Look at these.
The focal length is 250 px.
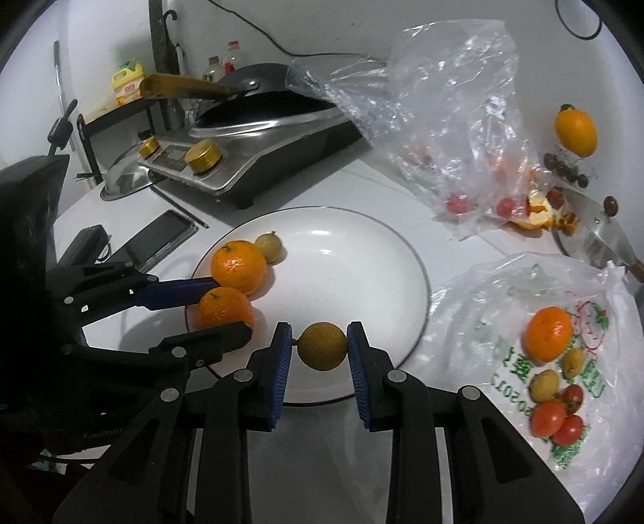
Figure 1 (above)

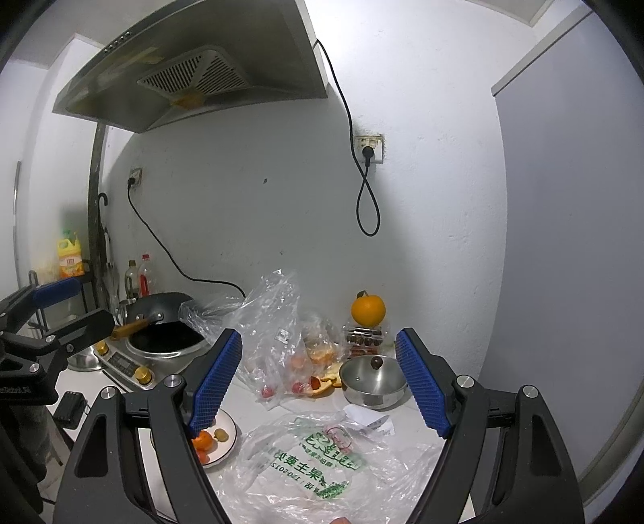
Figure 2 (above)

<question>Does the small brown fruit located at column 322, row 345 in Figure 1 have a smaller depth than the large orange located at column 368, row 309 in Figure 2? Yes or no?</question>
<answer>Yes.</answer>
